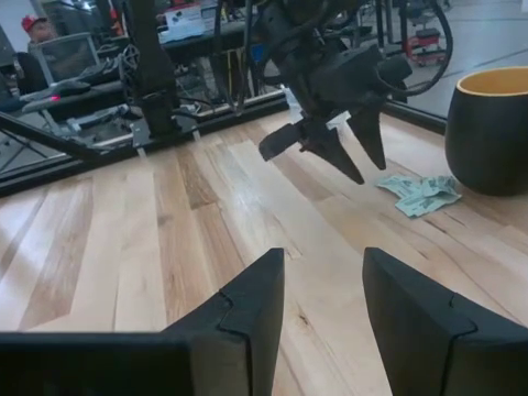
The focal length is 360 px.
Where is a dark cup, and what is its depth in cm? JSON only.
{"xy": [507, 131], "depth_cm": 30.4}
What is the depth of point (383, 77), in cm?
36.4
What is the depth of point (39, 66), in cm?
258.0
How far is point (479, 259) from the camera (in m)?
0.291
